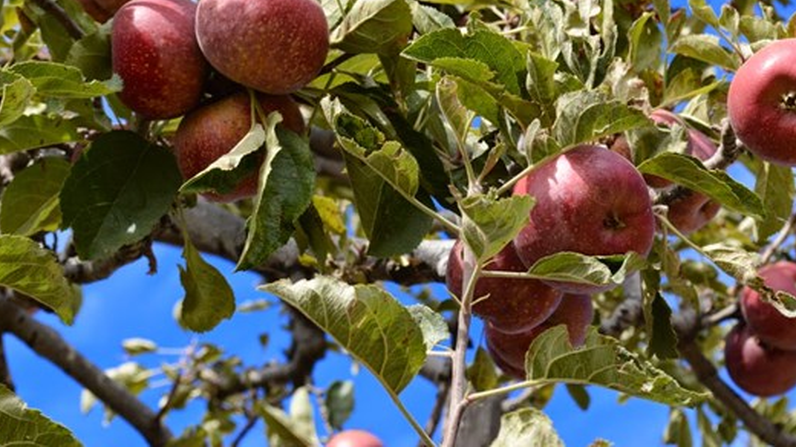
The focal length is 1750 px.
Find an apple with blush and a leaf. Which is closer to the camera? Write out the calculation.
Apple with blush: pixel (504, 291), depth ≈ 97.6 cm
Leaf: pixel (603, 368), depth ≈ 85.5 cm
Compare the depths: 85.5 < 97.6
Closer to the camera: leaf
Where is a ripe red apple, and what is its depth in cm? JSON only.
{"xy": [585, 208], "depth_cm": 91.6}
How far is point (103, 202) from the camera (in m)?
1.01
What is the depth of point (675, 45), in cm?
109.2
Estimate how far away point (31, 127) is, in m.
1.07
